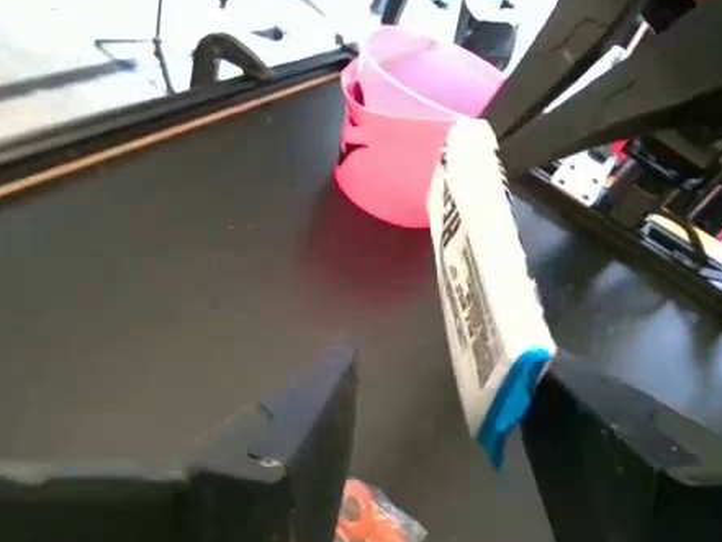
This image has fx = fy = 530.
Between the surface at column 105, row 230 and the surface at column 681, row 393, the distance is 0.442m.
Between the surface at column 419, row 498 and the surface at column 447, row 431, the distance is 0.048m.
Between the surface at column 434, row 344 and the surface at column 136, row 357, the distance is 0.187m.
